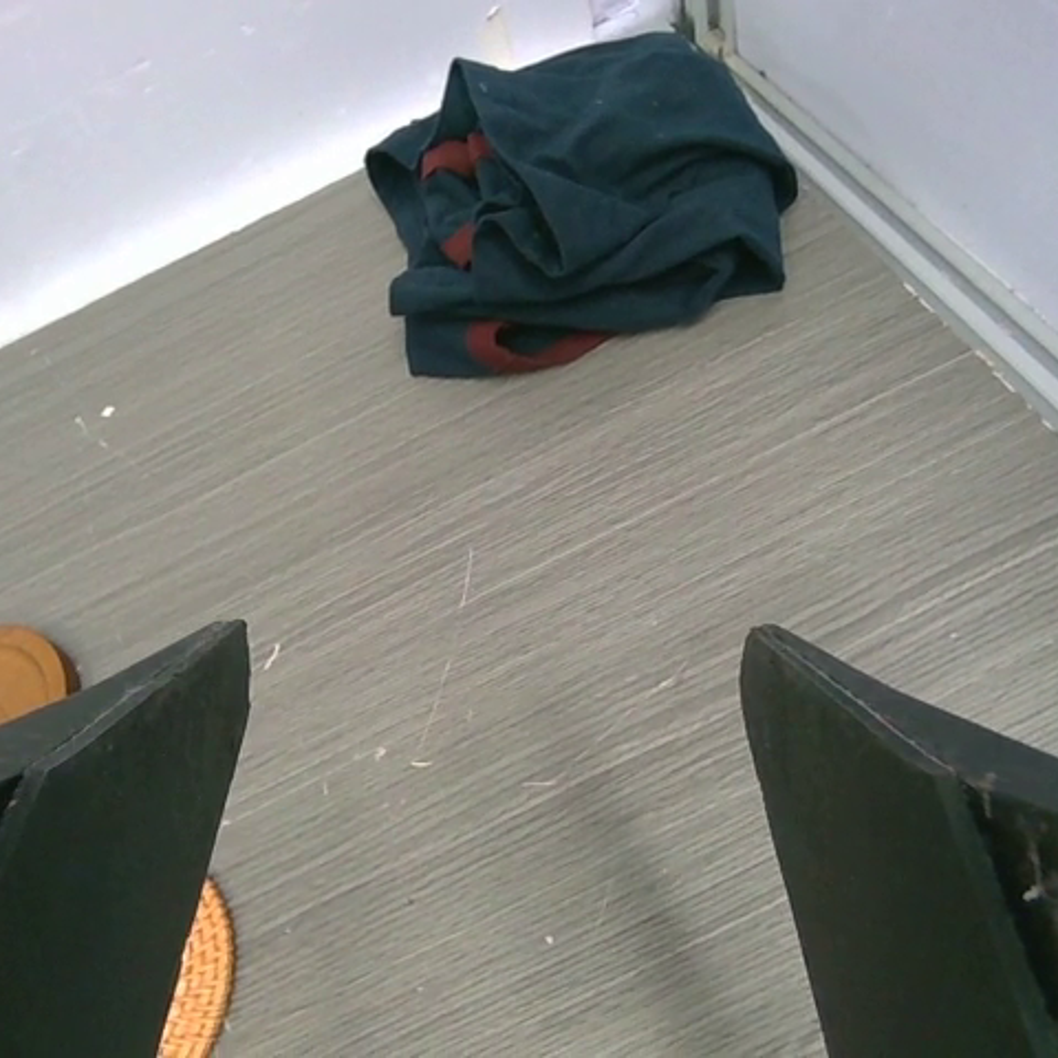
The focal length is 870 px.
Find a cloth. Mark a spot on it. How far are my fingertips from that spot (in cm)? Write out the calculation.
Where the fingertips would meet: pixel (491, 642), depth ≈ 14.9 cm
Cloth: pixel (596, 192), depth ≈ 38.4 cm
Forward = object depth - fingertip depth = 38.4 - 14.9 = 23.5 cm
Right of the fingertips ≈ 4.3 cm
Down from the fingertips ≈ -17.2 cm
Total distance = √(forward² + right² + down²) = √(23.5² + 4.3² + (-17.2)²) = 29.4 cm
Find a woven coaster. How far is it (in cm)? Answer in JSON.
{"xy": [210, 957], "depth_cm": 31.2}
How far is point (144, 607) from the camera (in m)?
0.413
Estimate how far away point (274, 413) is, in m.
0.456
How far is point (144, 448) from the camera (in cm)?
47.0
